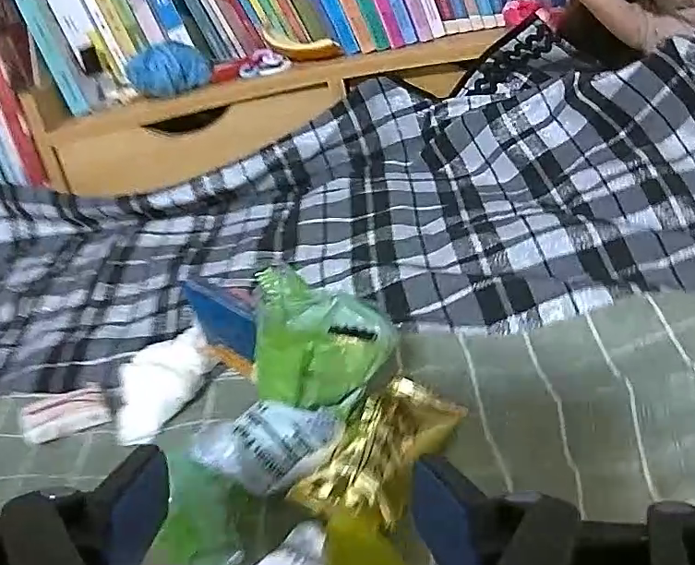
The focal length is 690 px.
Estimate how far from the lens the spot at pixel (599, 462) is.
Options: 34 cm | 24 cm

24 cm

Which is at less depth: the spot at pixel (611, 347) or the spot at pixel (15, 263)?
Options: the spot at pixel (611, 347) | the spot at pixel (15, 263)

the spot at pixel (611, 347)

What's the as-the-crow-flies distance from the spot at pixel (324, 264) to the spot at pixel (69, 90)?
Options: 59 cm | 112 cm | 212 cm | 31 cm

31 cm

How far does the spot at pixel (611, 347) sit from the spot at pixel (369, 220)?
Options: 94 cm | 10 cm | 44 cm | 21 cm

21 cm

